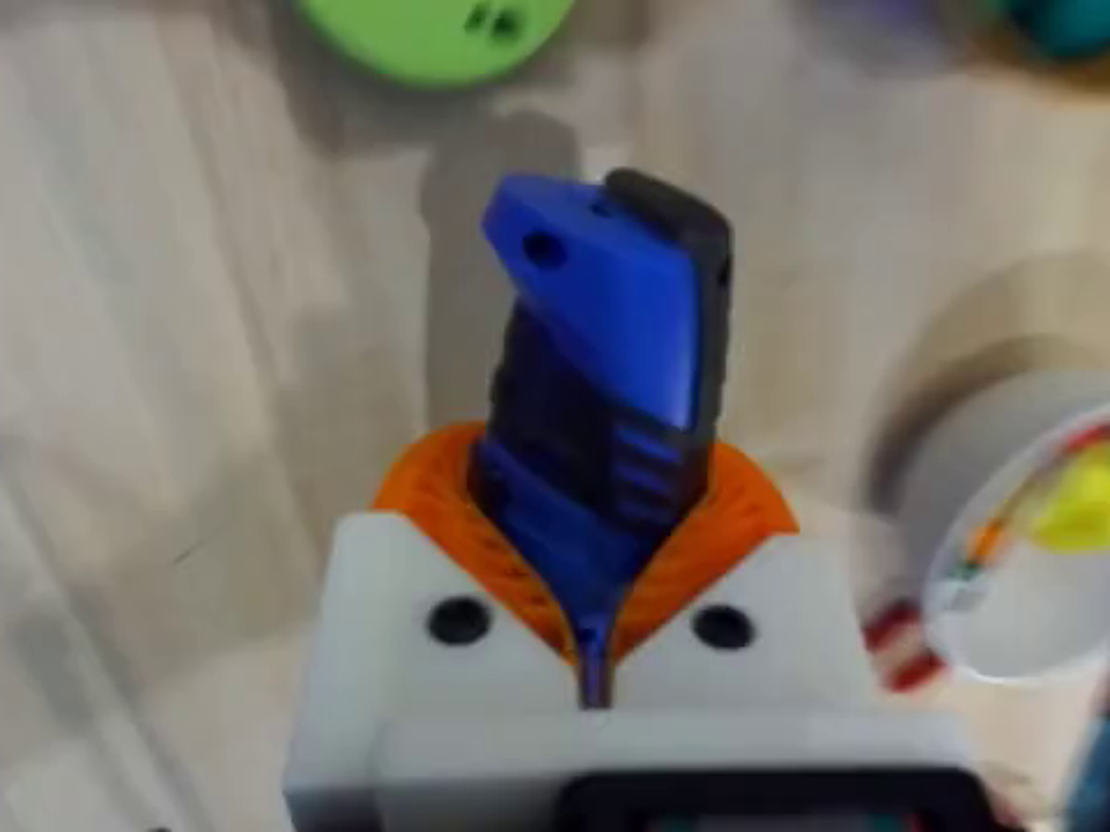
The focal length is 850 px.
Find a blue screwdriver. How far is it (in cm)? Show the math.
Pixel: (602, 347)
Opposite edges: (487, 433), (712, 442)
Apparent span = √((712 − 487)² + (442 − 433)²) = 225 px
Real span ≈ 4.5 cm
Distance from the camera = focal length × real span ÷ apparent span = 850 × 4.5 ÷ 225 = 17.0 cm
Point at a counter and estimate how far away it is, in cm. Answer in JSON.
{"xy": [52, 347], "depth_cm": 26.9}
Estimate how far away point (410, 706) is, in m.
0.125
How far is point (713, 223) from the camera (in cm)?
15.7
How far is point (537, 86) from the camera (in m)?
0.272
